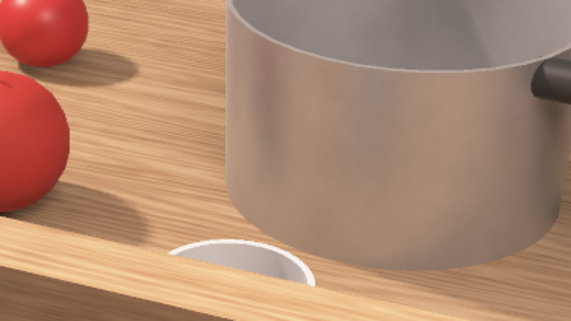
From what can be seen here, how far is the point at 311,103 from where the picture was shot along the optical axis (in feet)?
2.601

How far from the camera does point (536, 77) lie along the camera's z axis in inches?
31.00

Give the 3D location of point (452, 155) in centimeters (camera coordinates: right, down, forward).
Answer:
(8.4, -0.3, 79.1)

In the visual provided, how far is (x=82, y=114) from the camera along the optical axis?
976 millimetres

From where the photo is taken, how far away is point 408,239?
0.813 metres

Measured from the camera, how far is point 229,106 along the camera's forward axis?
2.822 feet

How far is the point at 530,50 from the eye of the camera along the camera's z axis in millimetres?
926

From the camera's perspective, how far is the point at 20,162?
0.819m

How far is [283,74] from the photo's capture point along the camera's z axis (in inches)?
31.38

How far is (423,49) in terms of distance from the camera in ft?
3.182
